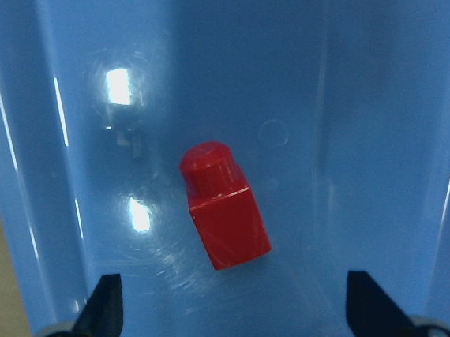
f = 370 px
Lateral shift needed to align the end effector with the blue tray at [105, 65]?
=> Left: 2.3 inches
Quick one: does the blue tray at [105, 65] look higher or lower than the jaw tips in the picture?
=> Higher
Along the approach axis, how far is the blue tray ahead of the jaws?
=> About 0.9 inches
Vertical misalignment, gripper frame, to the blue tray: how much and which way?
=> Up: 3.7 inches
